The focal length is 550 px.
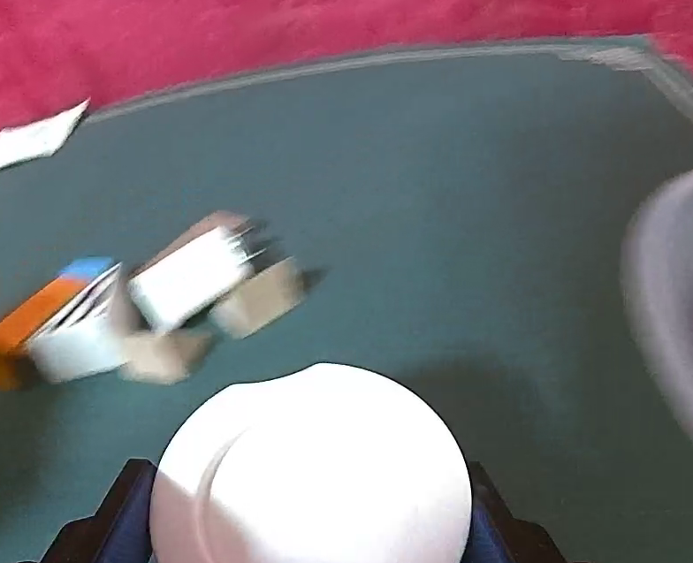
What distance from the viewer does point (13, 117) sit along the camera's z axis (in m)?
0.603

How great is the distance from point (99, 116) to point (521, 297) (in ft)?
1.706

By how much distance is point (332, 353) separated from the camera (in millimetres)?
223

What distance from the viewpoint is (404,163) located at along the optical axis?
1.103 ft

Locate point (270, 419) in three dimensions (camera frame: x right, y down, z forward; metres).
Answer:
(-0.016, 0.029, 0.114)

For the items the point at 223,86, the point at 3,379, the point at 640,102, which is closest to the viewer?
the point at 3,379

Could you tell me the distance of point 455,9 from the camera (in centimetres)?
49.9

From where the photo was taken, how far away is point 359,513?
0.332 ft

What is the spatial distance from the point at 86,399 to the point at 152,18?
18.45 inches

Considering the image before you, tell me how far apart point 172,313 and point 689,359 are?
20.8cm

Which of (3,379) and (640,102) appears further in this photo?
(640,102)

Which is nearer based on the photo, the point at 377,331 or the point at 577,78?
the point at 377,331

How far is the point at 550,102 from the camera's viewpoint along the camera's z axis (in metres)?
0.379

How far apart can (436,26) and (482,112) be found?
193 millimetres

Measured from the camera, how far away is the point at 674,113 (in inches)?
13.63

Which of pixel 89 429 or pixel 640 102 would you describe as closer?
pixel 89 429

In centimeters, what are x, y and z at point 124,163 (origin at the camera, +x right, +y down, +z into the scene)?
(-18.6, -10.3, 43.0)

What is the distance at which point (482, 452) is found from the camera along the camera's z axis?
176 millimetres

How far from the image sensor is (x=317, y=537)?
0.099 meters

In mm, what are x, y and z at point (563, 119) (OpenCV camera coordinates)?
(154, -116, 354)

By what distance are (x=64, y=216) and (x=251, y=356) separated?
0.803 feet

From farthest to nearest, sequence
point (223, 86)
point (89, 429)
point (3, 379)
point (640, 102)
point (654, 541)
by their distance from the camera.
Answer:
point (223, 86), point (640, 102), point (3, 379), point (89, 429), point (654, 541)

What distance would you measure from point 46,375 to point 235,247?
0.384ft
